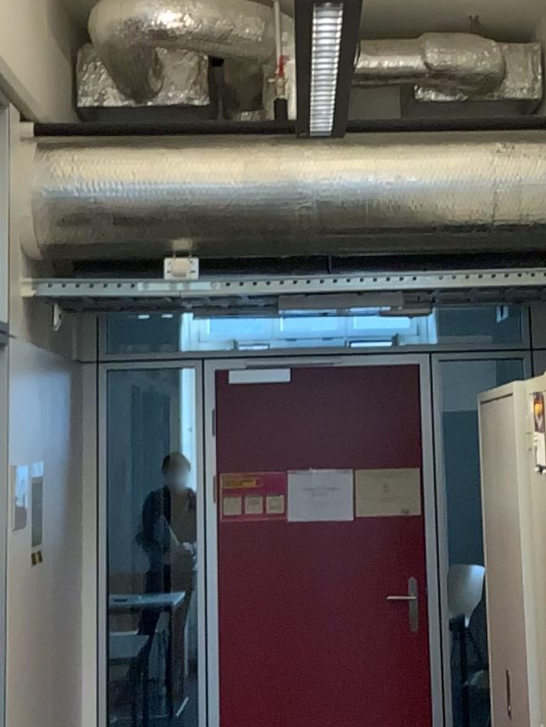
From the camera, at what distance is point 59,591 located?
5.00m

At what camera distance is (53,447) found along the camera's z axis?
16.8 feet

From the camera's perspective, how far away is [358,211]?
15.9 ft

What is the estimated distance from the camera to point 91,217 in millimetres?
4952

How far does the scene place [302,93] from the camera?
332 cm

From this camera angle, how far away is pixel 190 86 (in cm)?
482

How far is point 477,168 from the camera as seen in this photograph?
15.7 feet

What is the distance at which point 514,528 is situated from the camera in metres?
4.08
